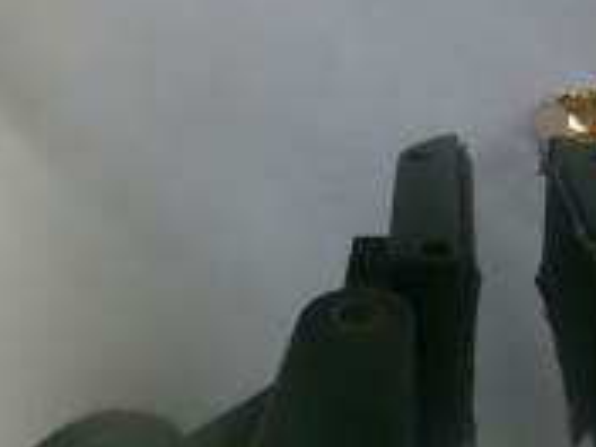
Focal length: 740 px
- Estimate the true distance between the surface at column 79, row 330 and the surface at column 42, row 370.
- 11 millimeters
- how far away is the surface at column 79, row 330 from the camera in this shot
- 150 millimeters
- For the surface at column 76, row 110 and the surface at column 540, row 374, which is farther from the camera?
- the surface at column 76, row 110
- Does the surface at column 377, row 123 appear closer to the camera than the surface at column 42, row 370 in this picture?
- yes
